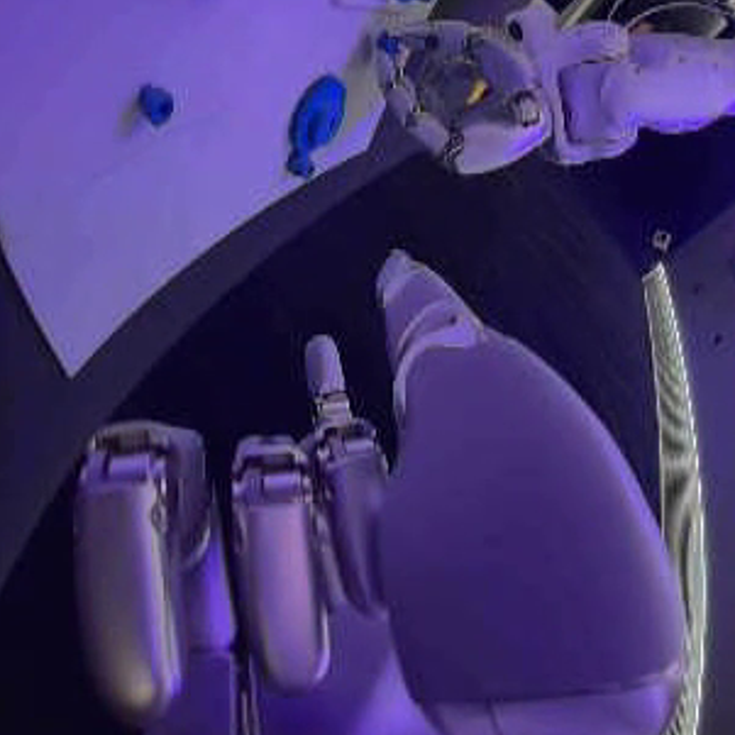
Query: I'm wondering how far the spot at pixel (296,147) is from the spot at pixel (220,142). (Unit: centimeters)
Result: 8.4 cm
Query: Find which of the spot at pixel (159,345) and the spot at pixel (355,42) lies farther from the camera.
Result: The spot at pixel (159,345)
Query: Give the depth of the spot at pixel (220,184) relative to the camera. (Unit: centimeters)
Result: 23.1 cm
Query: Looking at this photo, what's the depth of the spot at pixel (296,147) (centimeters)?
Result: 27.0 cm
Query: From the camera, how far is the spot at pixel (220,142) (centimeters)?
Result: 20.2 cm
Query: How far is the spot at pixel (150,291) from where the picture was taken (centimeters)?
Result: 22.6 cm
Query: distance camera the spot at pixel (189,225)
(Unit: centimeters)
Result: 22.7 cm
